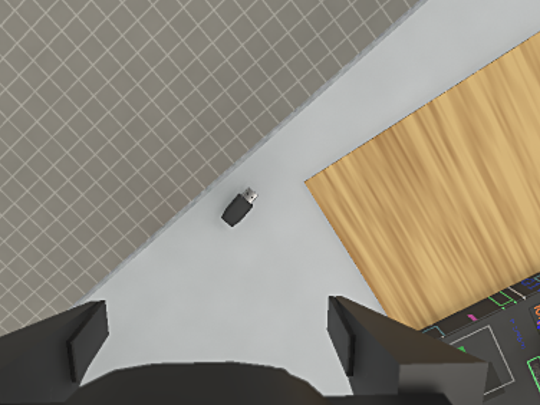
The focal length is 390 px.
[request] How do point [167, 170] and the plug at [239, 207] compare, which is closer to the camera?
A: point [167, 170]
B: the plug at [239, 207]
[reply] B: the plug at [239, 207]
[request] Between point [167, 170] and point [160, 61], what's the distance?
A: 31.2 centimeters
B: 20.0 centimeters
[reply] A: 31.2 centimeters
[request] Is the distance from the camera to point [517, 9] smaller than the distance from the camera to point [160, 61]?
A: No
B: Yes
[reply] B: Yes
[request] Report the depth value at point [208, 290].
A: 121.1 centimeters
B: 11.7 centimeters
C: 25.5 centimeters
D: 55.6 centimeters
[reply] C: 25.5 centimeters
